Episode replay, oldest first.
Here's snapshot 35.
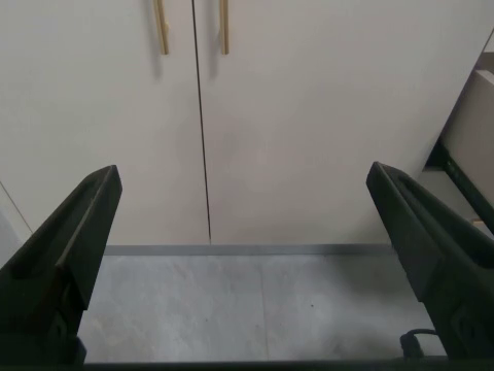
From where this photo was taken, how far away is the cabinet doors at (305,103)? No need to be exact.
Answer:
22 inches.
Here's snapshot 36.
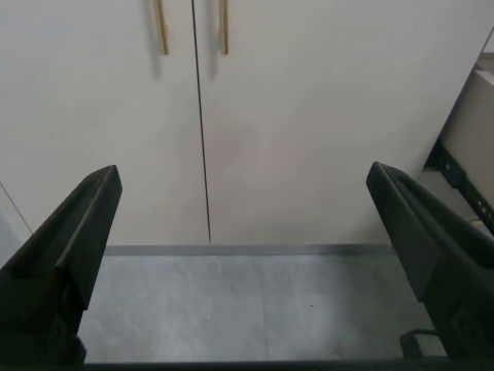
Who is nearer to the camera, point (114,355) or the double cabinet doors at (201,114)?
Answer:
The double cabinet doors at (201,114).
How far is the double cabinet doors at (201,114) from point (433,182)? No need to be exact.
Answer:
18 inches.
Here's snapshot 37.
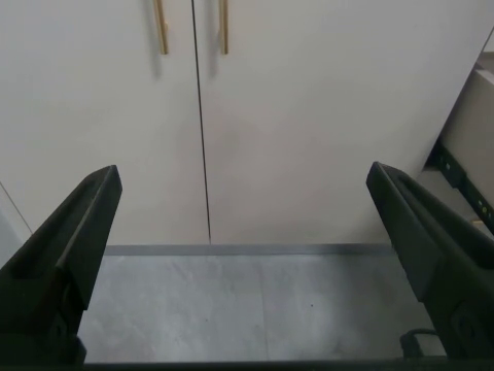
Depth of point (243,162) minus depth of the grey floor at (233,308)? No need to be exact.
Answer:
-7 inches.
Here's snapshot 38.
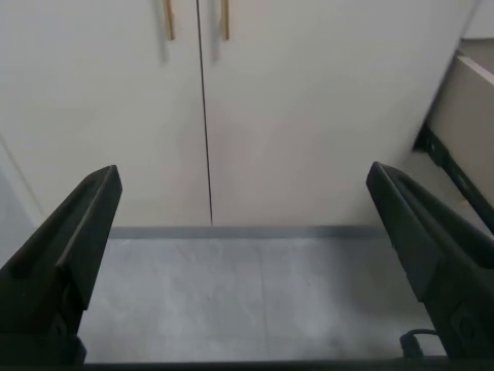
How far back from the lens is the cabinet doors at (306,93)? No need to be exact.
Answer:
24 inches.
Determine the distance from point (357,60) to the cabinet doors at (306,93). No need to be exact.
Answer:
4 inches.
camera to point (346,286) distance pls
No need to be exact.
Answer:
33 inches.
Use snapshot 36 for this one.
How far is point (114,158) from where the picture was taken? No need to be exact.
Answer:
23 inches.
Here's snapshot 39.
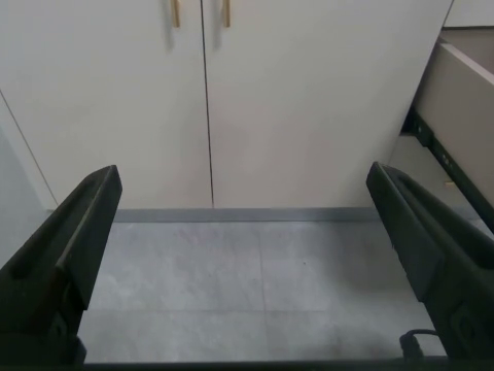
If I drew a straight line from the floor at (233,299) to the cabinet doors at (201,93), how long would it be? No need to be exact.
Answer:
19 inches.
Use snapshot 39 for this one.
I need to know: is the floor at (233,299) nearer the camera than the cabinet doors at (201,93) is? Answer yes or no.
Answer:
No.
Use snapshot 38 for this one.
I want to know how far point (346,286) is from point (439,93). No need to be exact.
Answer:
19 inches.
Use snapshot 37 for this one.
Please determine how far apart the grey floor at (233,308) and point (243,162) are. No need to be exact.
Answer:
15 inches.
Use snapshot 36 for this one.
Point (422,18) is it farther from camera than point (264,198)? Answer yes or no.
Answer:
No.
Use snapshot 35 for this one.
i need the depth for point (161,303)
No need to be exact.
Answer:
31 inches.
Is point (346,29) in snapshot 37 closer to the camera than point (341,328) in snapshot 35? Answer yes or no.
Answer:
Yes.
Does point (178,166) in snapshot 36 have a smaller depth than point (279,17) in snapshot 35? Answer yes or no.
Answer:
No.
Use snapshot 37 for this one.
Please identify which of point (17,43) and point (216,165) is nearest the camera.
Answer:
Point (17,43).
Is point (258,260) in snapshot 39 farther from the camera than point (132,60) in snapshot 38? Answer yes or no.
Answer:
Yes.
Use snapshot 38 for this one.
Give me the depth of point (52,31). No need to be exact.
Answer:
19 inches.
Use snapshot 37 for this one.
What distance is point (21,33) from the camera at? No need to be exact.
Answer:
17 inches.
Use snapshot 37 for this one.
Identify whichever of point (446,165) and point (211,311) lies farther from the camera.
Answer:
Point (211,311).
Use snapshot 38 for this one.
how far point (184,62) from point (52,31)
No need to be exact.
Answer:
8 inches.
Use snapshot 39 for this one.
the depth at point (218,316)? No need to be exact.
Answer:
30 inches.
